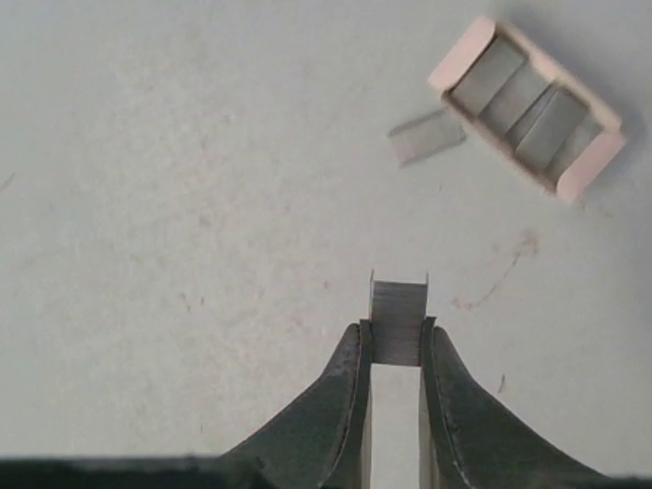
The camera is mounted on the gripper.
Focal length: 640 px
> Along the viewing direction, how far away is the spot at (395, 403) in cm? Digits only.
25.4
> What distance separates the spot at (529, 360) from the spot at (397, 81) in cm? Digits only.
11.6
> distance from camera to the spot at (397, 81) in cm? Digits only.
23.0
